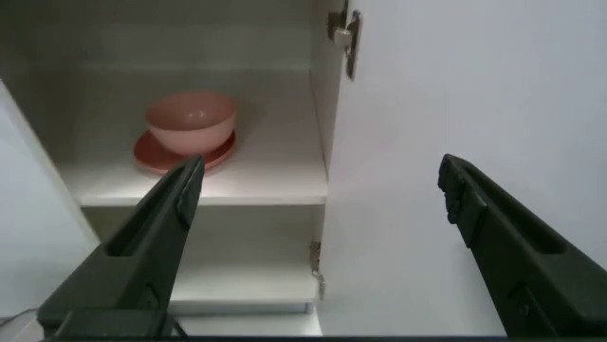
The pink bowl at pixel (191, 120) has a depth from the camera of 54.1 cm.
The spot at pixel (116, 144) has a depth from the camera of 52.6 cm.
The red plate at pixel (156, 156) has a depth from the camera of 48.1 cm.
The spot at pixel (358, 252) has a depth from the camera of 35.8 cm.
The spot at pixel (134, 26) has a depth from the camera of 69.6 cm.
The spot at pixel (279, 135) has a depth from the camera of 54.2 cm.
